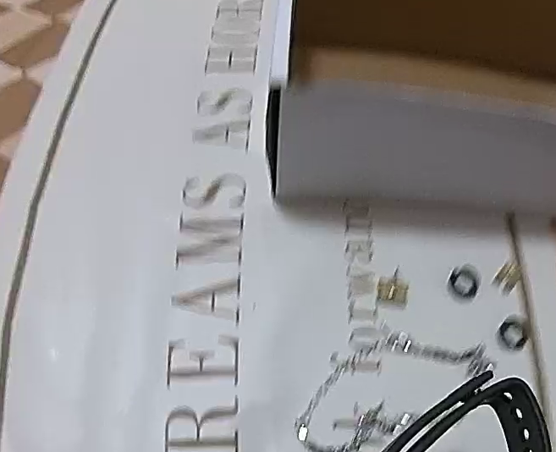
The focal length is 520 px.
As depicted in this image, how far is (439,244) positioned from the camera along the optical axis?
22.4 centimetres

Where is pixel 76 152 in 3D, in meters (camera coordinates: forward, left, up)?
(0.252, 0.102, 0.042)

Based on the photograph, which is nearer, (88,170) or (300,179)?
(300,179)

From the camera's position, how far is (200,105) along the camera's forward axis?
26.8cm

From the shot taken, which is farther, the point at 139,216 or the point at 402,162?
the point at 139,216

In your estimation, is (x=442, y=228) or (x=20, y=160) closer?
(x=442, y=228)

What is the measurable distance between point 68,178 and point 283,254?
0.115 m

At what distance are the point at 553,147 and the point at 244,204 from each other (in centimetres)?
13.3

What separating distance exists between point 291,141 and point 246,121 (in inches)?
2.74

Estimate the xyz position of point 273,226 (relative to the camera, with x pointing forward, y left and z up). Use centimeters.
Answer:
(22.6, 0.2, 0.0)

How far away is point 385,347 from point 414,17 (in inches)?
7.35

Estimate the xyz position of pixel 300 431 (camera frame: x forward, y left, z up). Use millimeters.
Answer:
(178, -8, -74)

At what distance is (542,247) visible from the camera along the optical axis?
8.88 inches

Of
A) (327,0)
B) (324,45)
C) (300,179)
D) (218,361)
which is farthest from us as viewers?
(324,45)

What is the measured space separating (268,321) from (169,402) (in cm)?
5.0

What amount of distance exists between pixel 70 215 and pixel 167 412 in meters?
0.106

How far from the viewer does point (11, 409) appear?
18.2 centimetres

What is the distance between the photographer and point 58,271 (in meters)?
0.215

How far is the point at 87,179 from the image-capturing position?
0.793 feet

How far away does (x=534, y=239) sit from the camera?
228 millimetres

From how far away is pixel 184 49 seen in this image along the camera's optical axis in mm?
295

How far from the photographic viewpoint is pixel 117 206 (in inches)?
9.16

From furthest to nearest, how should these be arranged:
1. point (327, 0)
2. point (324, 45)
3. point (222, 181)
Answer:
point (324, 45) → point (327, 0) → point (222, 181)
